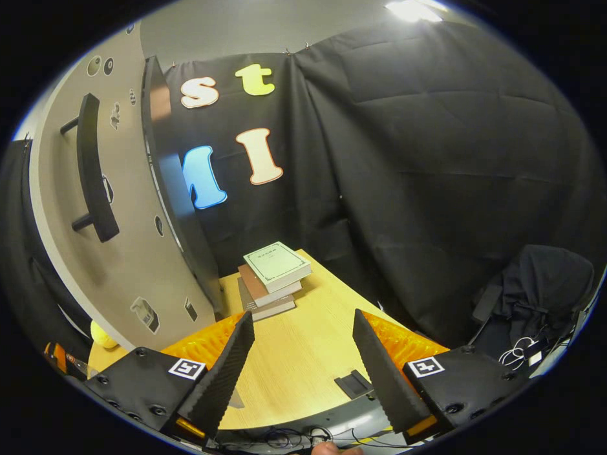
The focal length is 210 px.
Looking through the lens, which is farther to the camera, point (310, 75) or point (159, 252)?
point (310, 75)

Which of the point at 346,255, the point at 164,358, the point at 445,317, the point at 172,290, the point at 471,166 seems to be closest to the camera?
the point at 164,358

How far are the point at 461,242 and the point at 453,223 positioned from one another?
92mm

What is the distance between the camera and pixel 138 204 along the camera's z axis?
0.768ft

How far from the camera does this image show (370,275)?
0.996 metres

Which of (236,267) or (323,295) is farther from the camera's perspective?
(236,267)

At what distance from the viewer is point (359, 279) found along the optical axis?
1063 millimetres

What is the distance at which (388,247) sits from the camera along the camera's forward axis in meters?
0.851

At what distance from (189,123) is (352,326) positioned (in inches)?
40.31

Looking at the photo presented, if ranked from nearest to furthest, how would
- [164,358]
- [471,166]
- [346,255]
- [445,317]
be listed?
[164,358] < [471,166] < [445,317] < [346,255]

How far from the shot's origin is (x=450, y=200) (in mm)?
592

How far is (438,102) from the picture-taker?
1.534 ft

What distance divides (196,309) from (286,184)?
731mm

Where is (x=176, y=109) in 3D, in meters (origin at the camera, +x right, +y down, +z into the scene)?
(-0.544, -0.583, 0.630)

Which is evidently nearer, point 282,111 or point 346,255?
point 282,111

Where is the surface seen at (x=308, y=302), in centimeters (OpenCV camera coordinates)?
(1.5, 26.4, 60.9)

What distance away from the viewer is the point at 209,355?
80 mm

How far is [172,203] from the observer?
0.388m

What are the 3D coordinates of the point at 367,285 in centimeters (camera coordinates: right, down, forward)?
(34.4, 35.4, 103.6)

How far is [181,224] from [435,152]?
0.803 metres

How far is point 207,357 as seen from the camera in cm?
7.8

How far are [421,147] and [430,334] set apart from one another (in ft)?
3.242

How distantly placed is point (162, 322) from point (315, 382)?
36.0 cm
